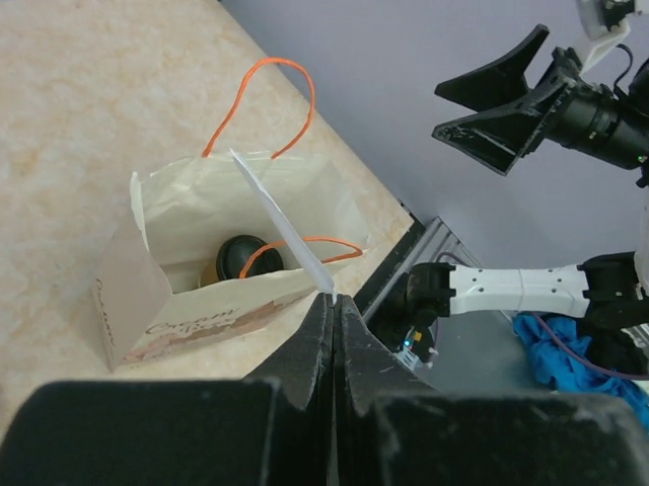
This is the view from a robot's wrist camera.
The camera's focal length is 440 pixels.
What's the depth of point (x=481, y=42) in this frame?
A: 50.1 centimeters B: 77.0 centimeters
B
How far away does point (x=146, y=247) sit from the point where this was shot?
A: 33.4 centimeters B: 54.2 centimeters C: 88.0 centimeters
A
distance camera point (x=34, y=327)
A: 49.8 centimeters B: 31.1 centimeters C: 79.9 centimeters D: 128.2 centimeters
A
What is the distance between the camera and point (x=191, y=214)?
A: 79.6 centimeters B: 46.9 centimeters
B
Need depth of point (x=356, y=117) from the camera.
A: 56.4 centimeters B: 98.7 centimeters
B
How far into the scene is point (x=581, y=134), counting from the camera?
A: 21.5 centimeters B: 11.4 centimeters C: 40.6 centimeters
C
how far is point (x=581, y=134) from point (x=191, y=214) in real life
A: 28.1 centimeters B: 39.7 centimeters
B
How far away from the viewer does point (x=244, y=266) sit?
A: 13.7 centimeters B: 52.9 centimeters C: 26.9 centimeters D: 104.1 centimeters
B
